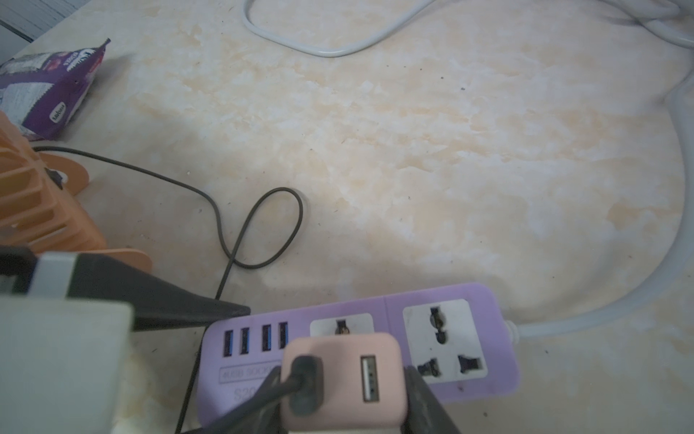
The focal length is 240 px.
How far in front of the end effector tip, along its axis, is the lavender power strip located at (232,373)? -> Approximately 1.3 cm.
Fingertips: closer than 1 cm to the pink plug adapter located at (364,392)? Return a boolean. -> False
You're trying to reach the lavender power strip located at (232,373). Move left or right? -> Left.
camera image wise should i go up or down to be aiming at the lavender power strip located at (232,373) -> Down.
